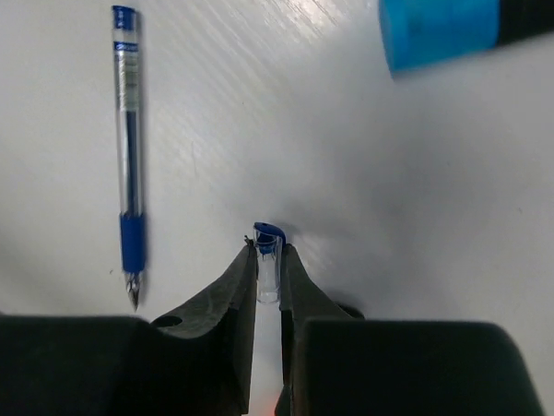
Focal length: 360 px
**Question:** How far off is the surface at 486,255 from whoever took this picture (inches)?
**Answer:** 6.0 in

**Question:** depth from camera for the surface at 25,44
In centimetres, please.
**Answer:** 14.6 cm

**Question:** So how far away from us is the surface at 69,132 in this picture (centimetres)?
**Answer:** 15.8 cm

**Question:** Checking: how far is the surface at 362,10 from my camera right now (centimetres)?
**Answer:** 12.5 cm

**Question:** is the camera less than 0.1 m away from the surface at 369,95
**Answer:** no

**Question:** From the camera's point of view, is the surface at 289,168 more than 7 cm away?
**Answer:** yes

